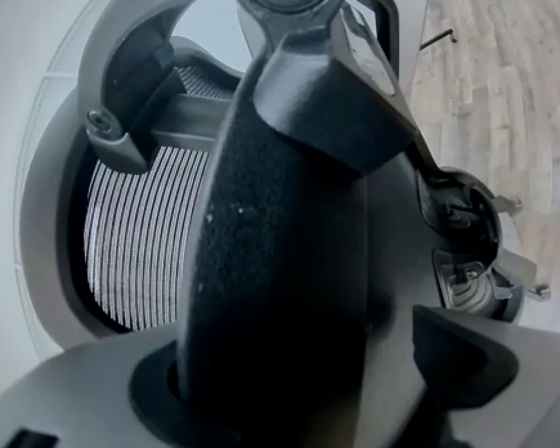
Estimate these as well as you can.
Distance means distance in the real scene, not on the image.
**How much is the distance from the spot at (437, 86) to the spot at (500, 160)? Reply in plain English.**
The estimated distance from the spot at (500, 160) to the spot at (437, 86) is 0.688 metres.

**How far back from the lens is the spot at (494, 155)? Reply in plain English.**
The spot at (494, 155) has a depth from the camera of 0.498 metres.

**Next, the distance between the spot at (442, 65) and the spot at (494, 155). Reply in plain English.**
The spot at (494, 155) lies at a distance from the spot at (442, 65) of about 0.785 metres.

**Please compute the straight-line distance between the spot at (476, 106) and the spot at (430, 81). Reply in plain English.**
The spot at (476, 106) and the spot at (430, 81) sit about 0.450 metres from each other.

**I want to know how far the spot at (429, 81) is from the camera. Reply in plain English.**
From the viewpoint of this photo, the spot at (429, 81) is 0.853 metres away.

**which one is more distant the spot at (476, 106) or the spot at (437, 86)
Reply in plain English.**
Depth comparison of the spot at (476, 106) and the spot at (437, 86): the farther is the spot at (437, 86).

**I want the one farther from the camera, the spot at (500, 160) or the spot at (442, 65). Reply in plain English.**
Between the spot at (500, 160) and the spot at (442, 65), the more distant from the lens is the spot at (442, 65).

